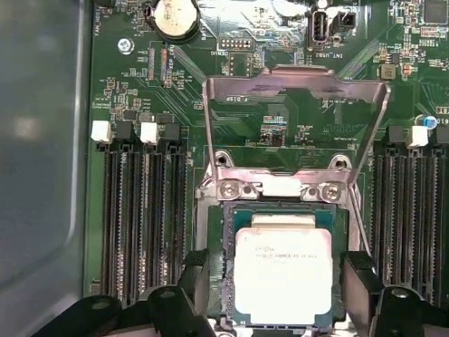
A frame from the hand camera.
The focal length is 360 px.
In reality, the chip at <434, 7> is 1.1 cm wide.
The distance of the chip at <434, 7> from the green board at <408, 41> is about 2.1 cm.
